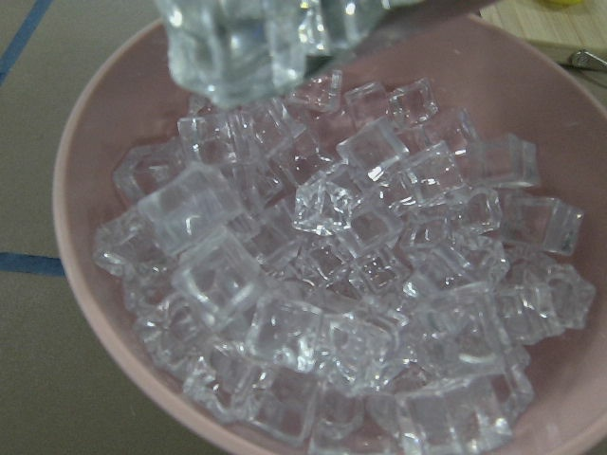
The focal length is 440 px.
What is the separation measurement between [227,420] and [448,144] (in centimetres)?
16.4

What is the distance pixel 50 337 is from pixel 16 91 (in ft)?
0.546

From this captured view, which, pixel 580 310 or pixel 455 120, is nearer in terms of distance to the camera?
pixel 580 310

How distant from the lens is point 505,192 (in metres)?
0.203

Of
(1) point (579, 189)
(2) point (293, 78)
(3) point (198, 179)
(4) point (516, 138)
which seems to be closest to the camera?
(2) point (293, 78)

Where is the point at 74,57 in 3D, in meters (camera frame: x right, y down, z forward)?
(-0.153, -0.116, 0.294)

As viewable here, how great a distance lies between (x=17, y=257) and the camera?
0.218 meters

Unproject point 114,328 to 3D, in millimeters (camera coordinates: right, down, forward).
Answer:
(-47, 25, 110)

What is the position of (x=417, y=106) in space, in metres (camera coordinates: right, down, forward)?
(0.058, -0.063, 0.225)

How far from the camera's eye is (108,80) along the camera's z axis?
0.154 m

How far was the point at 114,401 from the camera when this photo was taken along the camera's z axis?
19.1cm

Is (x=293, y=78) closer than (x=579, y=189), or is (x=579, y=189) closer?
(x=293, y=78)

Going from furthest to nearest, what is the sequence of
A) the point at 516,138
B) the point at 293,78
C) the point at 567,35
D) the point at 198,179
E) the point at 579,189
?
1. the point at 567,35
2. the point at 516,138
3. the point at 579,189
4. the point at 198,179
5. the point at 293,78

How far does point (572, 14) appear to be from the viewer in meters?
0.368

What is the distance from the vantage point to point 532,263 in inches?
7.30

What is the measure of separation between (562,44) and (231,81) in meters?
0.348

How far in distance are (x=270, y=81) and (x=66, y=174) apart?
0.070 m

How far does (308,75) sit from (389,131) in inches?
4.58

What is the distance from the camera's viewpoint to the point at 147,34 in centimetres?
16.6

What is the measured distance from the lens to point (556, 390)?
0.148 m

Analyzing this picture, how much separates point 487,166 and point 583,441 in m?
0.130

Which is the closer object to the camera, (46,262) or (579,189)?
(579,189)

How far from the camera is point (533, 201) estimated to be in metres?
0.193
